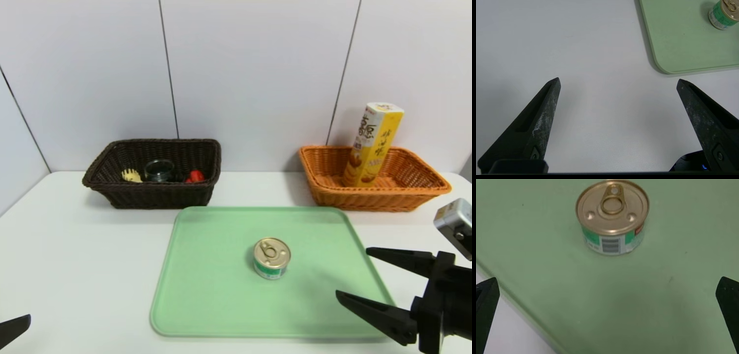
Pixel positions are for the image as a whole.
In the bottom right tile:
The tin at (x=613, y=217) has a width of 6.1 centimetres.
